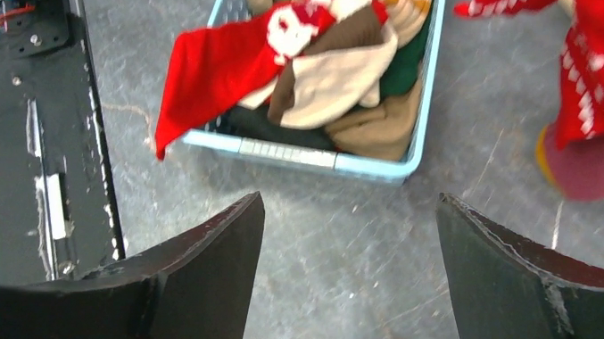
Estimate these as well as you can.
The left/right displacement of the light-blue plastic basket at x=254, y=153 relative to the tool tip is 3.1 inches left.
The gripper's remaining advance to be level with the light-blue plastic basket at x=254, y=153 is 4.6 inches.
